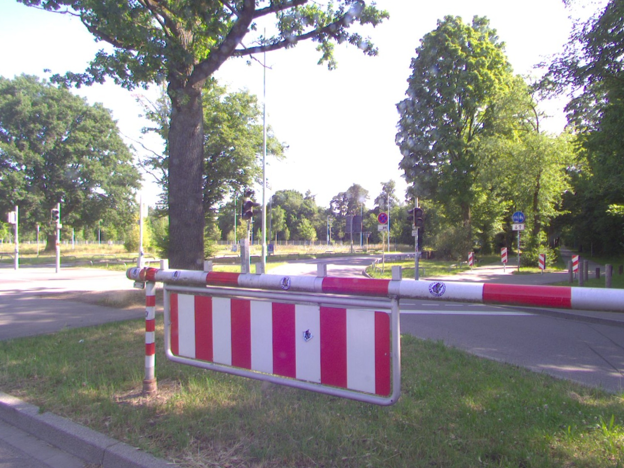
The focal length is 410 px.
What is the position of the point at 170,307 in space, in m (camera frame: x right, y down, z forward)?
(-3.07, 1.54, 9.12)

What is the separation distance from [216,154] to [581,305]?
2479 cm

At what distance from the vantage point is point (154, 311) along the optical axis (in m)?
8.59

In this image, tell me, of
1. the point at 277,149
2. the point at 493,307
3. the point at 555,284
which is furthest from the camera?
the point at 277,149

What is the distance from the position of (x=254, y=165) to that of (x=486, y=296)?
18750mm

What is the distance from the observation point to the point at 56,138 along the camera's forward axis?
46575 mm

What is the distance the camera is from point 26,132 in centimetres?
4366

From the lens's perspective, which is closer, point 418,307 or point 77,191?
point 418,307

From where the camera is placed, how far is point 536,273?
21.9 meters

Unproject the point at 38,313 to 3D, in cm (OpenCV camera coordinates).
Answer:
(-549, 153, 853)

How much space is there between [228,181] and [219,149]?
4446mm

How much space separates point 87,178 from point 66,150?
398 cm

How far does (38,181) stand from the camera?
53.8 metres

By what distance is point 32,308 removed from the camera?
905cm

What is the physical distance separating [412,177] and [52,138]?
37384mm

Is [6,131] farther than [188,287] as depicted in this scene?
Yes

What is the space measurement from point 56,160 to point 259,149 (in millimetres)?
29144

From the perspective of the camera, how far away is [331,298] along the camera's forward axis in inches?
468

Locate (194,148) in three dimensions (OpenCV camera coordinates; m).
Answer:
(-2.94, -2.06, 10.53)

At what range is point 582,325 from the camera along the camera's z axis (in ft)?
28.4

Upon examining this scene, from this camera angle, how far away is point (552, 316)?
974 centimetres

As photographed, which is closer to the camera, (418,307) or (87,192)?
(418,307)

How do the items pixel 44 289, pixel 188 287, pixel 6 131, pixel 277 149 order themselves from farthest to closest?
pixel 6 131 > pixel 277 149 > pixel 44 289 > pixel 188 287
